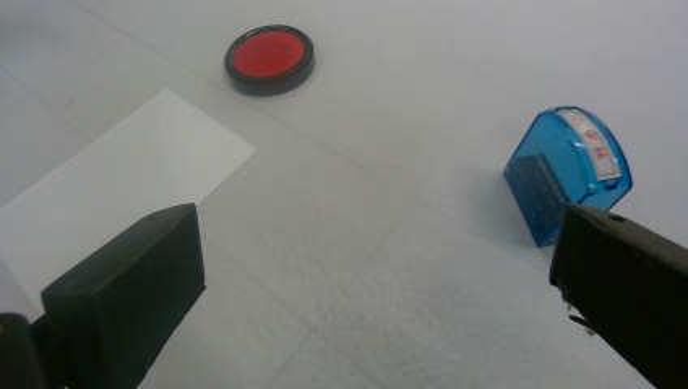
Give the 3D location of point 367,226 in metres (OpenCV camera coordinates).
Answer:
(0.014, 0.017, 0.199)

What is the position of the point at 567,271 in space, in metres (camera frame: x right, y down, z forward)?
(0.055, 0.019, 0.085)

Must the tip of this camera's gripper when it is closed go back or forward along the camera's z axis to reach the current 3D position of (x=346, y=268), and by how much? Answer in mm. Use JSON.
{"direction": "forward", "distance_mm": 75}

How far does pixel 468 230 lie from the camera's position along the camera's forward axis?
0.628 feet

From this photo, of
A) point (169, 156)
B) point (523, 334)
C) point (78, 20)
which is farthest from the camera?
point (78, 20)

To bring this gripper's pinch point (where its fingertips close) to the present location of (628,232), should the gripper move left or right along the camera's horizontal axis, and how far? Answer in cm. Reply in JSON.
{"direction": "right", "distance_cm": 5.0}

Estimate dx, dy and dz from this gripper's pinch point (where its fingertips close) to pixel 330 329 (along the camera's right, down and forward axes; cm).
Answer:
(-1.5, 5.8, 5.9)

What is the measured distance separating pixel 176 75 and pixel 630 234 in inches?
12.00

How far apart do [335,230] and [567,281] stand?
12.8cm

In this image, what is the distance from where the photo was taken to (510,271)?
0.178m

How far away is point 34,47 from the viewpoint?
0.318 metres

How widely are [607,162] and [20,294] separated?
0.994 ft

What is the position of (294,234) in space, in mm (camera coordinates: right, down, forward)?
(-27, 22, 200)

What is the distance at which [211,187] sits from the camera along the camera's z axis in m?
0.222

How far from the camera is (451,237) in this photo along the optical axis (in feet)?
0.625

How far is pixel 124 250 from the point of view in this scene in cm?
6.6

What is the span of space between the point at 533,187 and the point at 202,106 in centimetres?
22.7

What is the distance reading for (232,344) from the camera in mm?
173

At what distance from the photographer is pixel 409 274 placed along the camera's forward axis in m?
0.182

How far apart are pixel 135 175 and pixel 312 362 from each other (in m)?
0.168

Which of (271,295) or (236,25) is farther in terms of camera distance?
(236,25)

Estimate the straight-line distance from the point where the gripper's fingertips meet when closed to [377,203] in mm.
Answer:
94

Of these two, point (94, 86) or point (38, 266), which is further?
point (94, 86)

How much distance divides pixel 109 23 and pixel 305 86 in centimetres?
22.1

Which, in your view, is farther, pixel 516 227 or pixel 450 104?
pixel 450 104

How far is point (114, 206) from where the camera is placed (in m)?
0.221

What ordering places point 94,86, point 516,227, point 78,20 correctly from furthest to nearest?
point 78,20 > point 94,86 > point 516,227
